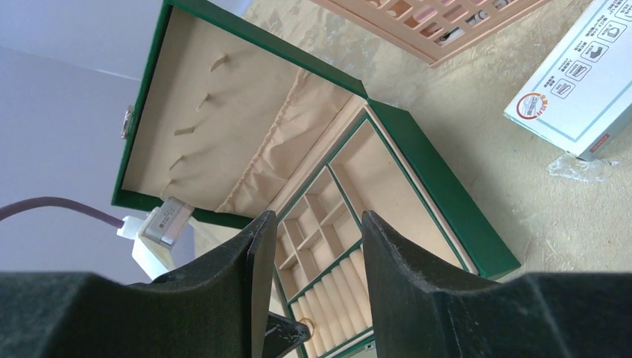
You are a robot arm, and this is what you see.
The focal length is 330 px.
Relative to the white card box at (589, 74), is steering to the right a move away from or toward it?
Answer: toward
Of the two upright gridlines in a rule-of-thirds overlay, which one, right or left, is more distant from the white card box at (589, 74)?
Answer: left
